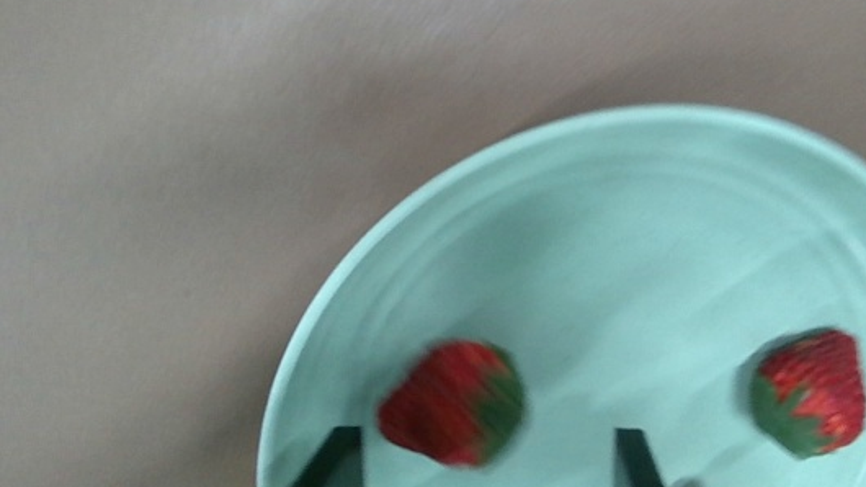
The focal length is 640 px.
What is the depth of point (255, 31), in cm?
15.4
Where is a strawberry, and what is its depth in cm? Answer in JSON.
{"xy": [807, 389], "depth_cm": 17.3}
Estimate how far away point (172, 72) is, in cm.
15.4
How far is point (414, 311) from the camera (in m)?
0.169
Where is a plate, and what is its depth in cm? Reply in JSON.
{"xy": [633, 247], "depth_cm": 17.7}
